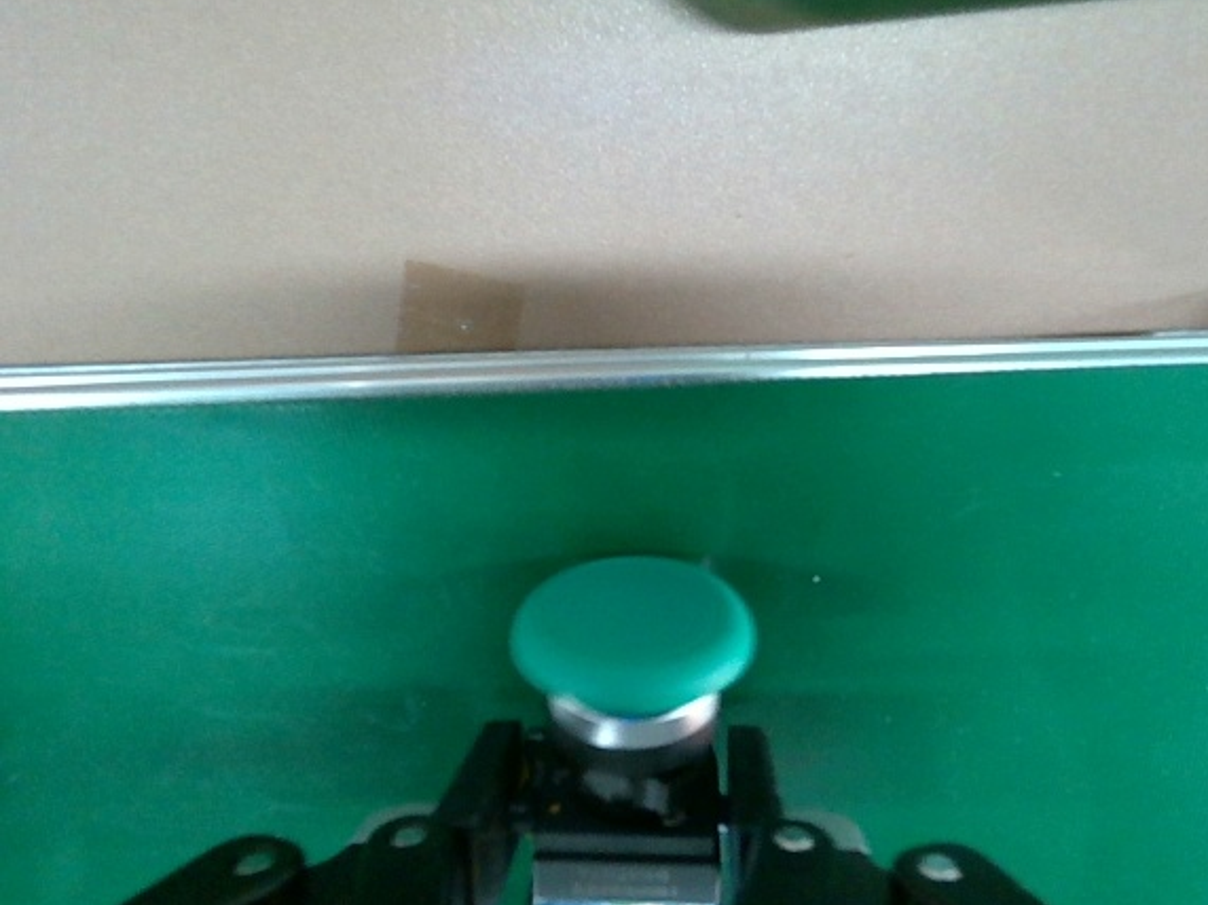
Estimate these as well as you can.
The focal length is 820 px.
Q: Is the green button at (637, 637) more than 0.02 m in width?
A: Yes
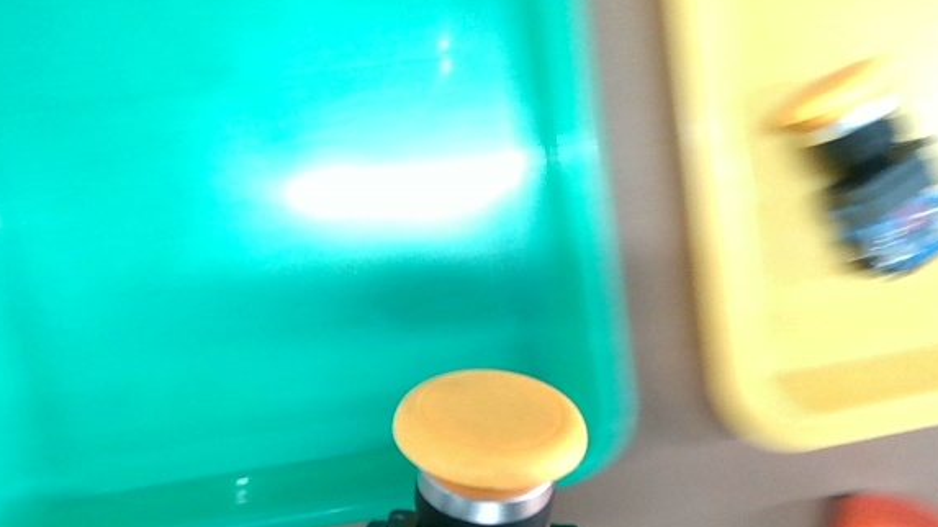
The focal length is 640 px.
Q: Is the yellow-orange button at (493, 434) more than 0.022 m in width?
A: Yes
